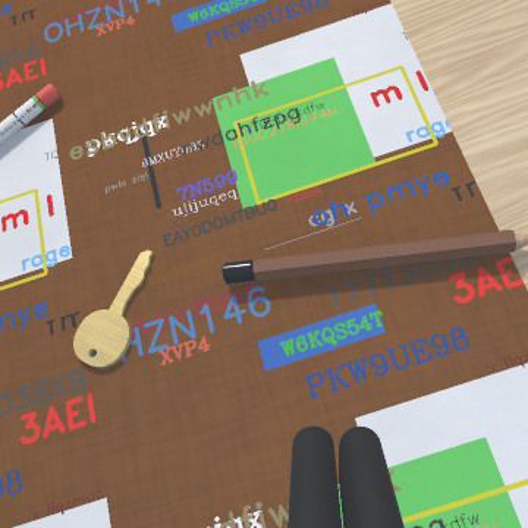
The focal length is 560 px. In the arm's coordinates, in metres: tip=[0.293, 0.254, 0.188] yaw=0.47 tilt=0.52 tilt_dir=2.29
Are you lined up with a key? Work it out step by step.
Key: at (110, 323)
Going straight down, the gripper lands at: (360, 464)
Error right in the image ≈ -0.115 m
Error up in the image ≈ 0.062 m
Image right, in the arm's axes = (cos(yaw), sin(yaw)) = (cos(0.47), sin(0.47)) = (0.892, 0.453)
Image up, in the arm's axes = (-sin(yaw), cos(yaw)) = (-0.453, 0.892)
Move = error right × image right + error up × image up = -0.115 × (0.892, 0.453) + 0.062 × (-0.453, 0.892) = (-0.131, 0.003) m
Target = tip + move = (0.293, 0.254) + (-0.131, 0.003) = (0.162, 0.257) m
Distance to move = √((-0.131)² + 0.003²) = 0.131 m
Lined up (within 0.02 m)? 0.131 ≥ 0.02, so no
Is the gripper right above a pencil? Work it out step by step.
Pencil: at (376, 255)
Going straight down, the gripper lands at: (360, 464)
Error right in the image ≈ 0.010 m
Error up in the image ≈ 0.088 m
Image right, in the arm's axes = (cos(yaw), sin(yaw)) = (cos(0.47), sin(0.47)) = (0.892, 0.453)
Image up, in the arm's axes = (-sin(yaw), cos(yaw)) = (-0.453, 0.892)
Move = error right × image right + error up × image up = 0.010 × (0.892, 0.453) + 0.088 × (-0.453, 0.892) = (-0.031, 0.083) m
Target = tip + move = (0.293, 0.254) + (-0.031, 0.083) = (0.262, 0.337) m
Distance to move = √((-0.031)² + 0.083²) = 0.089 m
Lined up (within 0.02 m)? 0.089 ≥ 0.02, so no
